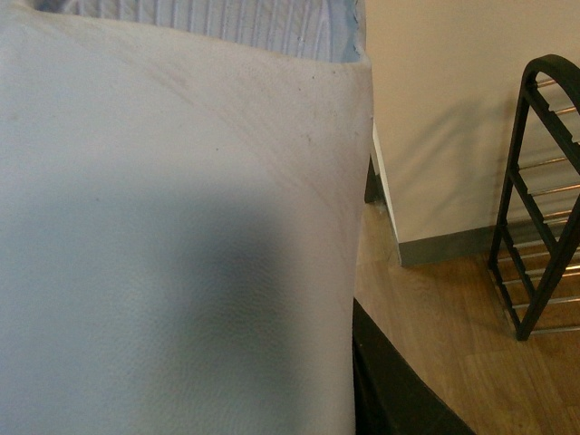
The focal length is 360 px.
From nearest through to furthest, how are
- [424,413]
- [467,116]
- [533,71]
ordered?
1. [424,413]
2. [533,71]
3. [467,116]

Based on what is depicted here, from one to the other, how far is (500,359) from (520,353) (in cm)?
3.5

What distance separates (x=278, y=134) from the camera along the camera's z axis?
65mm

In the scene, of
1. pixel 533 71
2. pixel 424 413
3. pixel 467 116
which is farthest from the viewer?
pixel 467 116

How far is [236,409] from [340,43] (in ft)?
0.23

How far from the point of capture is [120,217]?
62 millimetres

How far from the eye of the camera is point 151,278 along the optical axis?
61mm

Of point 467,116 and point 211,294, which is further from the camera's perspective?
point 467,116

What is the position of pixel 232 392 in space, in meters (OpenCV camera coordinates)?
(-0.010, 0.029, 0.061)

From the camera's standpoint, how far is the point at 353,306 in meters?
0.08

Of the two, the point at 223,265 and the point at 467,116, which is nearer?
the point at 223,265

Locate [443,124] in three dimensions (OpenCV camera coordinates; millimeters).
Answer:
(217, -138, 508)

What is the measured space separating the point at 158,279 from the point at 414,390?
0.163ft

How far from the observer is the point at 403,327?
2.355ft

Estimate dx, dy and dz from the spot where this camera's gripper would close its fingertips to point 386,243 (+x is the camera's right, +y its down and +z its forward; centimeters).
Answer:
(21.7, 2.8, 74.2)

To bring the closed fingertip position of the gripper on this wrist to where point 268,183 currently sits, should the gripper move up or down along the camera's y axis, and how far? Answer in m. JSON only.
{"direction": "up", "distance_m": 0.028}

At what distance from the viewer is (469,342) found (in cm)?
66.8

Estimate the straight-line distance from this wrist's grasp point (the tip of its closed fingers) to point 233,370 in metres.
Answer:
0.04

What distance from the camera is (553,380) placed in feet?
1.96

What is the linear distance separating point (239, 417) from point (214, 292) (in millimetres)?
22

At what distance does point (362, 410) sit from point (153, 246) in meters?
0.05

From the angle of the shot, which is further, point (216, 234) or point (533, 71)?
point (533, 71)

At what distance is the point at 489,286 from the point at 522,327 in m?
0.12

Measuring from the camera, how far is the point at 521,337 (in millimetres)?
634

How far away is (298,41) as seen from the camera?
0.07 meters

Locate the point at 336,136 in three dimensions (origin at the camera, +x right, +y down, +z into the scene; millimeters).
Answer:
(9, -17, 70)

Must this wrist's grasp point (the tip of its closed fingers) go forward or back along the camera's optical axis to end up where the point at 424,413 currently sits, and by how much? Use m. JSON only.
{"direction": "back", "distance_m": 0.043}
